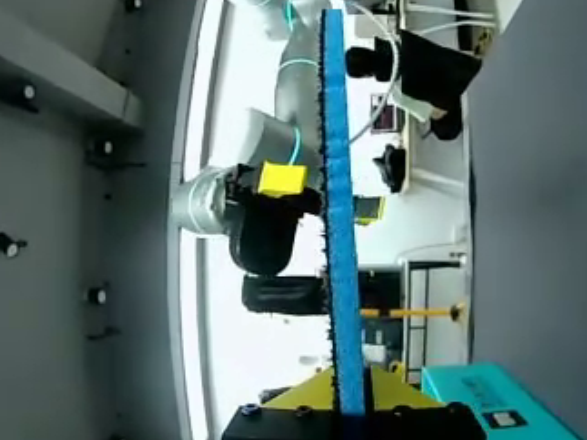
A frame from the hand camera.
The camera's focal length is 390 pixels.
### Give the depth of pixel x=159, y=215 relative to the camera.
Pixel x=159, y=215 lies at roughly 3.23 m from the camera.

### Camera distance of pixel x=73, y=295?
Looking through the camera, pixel x=73, y=295 is about 2.75 m away.

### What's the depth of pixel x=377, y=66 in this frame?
The depth of pixel x=377, y=66 is 1.99 m.

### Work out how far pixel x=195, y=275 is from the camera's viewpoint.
Pixel x=195, y=275 lies at roughly 3.25 m from the camera.

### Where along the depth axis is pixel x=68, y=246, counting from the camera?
Pixel x=68, y=246 appears at a camera distance of 2.72 m.

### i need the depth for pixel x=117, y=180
By my estimate, pixel x=117, y=180 is 3.25 m from the camera.

